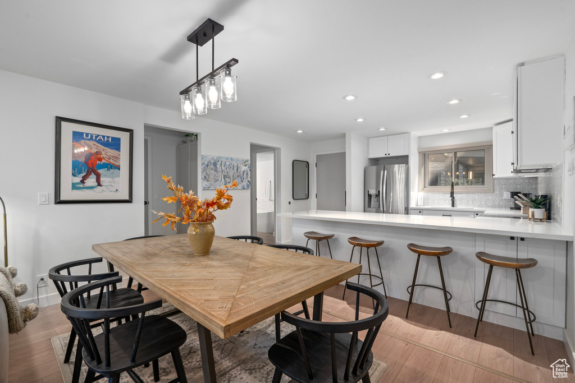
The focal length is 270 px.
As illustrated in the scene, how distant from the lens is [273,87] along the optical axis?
9.71ft

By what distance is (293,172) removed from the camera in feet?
19.2

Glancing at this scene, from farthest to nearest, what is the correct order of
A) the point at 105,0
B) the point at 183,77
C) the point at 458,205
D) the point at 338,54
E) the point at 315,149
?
1. the point at 315,149
2. the point at 458,205
3. the point at 183,77
4. the point at 338,54
5. the point at 105,0

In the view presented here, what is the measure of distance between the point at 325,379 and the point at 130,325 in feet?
3.52

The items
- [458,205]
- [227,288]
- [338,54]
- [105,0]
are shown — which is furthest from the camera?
[458,205]

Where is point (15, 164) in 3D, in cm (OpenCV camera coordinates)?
(-260, -26, 260)

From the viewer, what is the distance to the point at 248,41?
6.77 feet

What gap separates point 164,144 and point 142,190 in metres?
1.92

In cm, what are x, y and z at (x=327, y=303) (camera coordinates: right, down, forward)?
(41, 117, 284)

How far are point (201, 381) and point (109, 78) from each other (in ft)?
9.23

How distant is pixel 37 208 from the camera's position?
2.73 m

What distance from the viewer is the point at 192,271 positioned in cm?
149

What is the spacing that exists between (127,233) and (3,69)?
196 centimetres

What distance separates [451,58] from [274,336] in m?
2.76

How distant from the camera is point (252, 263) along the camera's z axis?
1.66 metres

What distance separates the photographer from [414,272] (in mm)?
2695

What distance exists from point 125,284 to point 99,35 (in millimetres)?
2708

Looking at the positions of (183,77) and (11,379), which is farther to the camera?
(183,77)

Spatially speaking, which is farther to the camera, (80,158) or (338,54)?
(80,158)

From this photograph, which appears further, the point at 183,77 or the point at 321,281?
the point at 183,77

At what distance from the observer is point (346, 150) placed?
5230 mm

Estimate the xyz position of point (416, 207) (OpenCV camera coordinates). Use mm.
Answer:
(2404, 292, 5055)

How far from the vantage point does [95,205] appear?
3100mm
